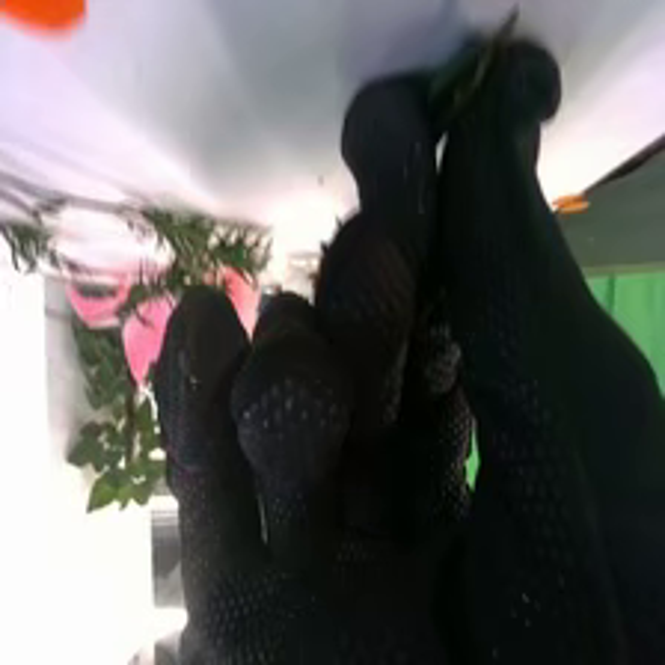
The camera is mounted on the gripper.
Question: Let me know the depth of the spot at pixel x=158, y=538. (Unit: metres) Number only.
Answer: 3.72

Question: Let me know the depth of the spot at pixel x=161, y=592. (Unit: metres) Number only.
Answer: 3.71

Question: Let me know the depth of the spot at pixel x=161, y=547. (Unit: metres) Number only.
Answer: 3.72

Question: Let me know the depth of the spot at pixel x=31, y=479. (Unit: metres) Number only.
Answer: 2.29

